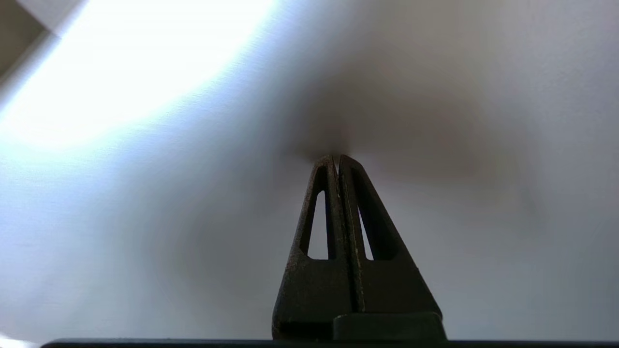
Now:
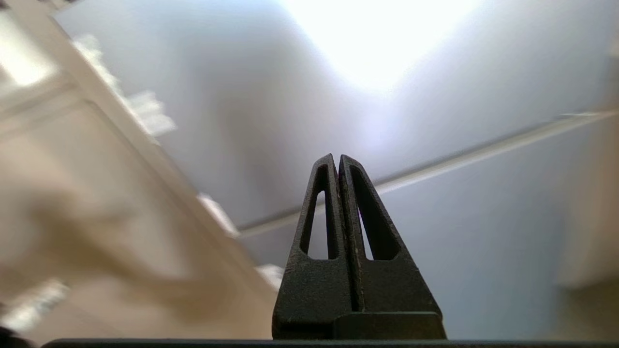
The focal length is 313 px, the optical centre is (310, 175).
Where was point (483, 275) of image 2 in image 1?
out of view
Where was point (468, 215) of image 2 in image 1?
out of view
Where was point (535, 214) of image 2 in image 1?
out of view
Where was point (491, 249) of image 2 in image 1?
out of view
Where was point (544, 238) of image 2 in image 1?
out of view
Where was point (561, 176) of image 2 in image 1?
out of view
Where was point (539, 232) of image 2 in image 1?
out of view
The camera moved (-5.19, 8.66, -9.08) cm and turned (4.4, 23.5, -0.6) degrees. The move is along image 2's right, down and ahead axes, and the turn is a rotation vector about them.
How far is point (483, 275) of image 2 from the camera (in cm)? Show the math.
In image 1: out of view, so can't triangulate
Depth ≈ 63.9 cm
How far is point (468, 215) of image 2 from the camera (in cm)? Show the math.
In image 1: out of view, so can't triangulate
Depth ≈ 53.5 cm
